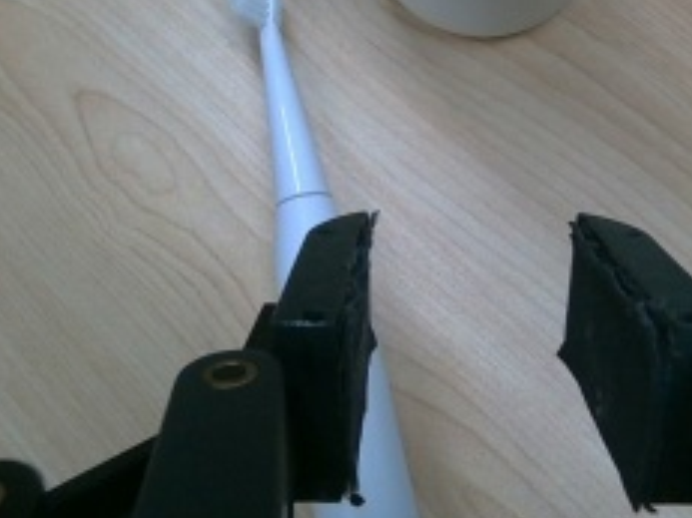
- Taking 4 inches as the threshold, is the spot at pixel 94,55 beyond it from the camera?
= Yes.
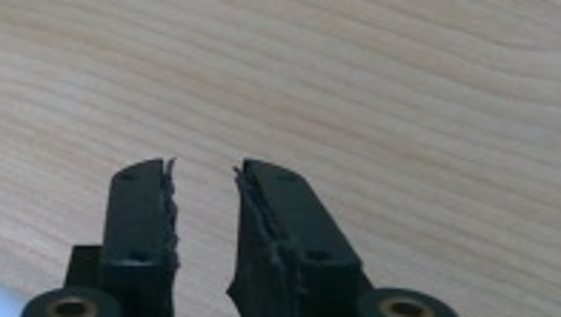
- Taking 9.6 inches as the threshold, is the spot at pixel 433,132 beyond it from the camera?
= No.
